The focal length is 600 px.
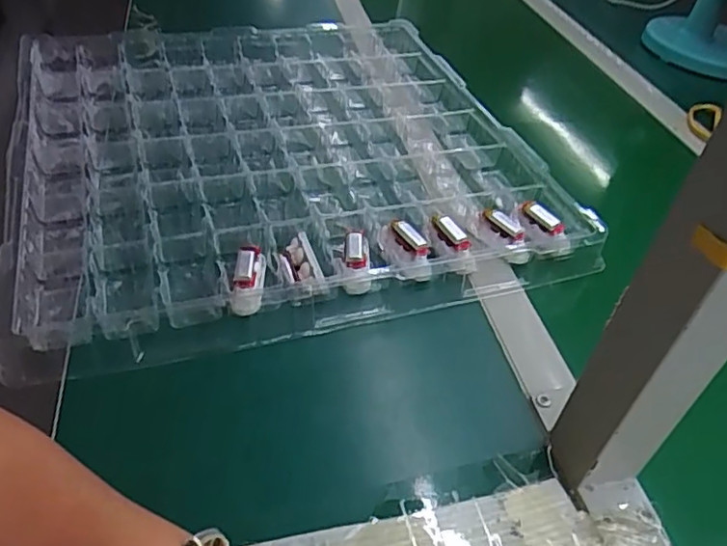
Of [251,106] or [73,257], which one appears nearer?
[73,257]

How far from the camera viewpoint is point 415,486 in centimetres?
35.1

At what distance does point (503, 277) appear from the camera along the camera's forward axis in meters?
0.487

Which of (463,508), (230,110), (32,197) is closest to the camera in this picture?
(463,508)

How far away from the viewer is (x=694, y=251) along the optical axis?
0.844 feet

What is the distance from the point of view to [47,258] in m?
0.437

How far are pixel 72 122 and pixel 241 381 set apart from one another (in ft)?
1.152

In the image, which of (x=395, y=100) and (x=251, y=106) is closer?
(x=251, y=106)

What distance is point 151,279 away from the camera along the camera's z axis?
45.3 cm

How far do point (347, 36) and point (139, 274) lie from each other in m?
0.474

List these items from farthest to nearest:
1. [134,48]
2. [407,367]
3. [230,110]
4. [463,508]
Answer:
[134,48]
[230,110]
[407,367]
[463,508]

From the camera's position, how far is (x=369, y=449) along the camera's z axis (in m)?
0.371

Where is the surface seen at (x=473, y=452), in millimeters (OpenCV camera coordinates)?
(69, 112, 372)

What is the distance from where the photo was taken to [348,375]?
41.2 cm

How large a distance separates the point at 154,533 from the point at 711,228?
266mm

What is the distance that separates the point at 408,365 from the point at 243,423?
11.9 cm

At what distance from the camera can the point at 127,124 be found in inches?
23.36

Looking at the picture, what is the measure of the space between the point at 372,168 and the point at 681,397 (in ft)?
1.128

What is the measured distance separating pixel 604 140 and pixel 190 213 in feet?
3.040

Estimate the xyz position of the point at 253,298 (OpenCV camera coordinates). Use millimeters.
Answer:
(-79, 18, 426)

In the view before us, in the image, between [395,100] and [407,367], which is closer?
[407,367]

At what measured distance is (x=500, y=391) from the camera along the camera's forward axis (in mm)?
410

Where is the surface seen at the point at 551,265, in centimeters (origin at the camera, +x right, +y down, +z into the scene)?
(15.8, -0.6, 50.3)
